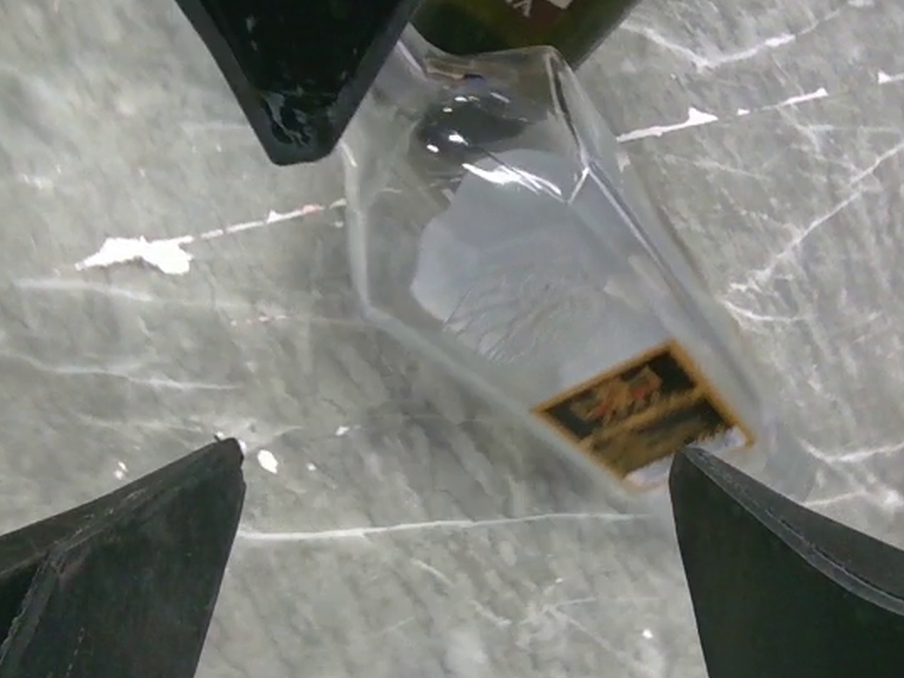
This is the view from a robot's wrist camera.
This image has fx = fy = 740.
(1) In gripper-forward terms, how far away is the dark bottle from the tips (cm)? No need to be exact.
Solution: About 18 centimetres.
(2) Sideways move to line up with the dark bottle, please. In cm, please. No need to be exact.
Solution: 1 centimetre to the right.
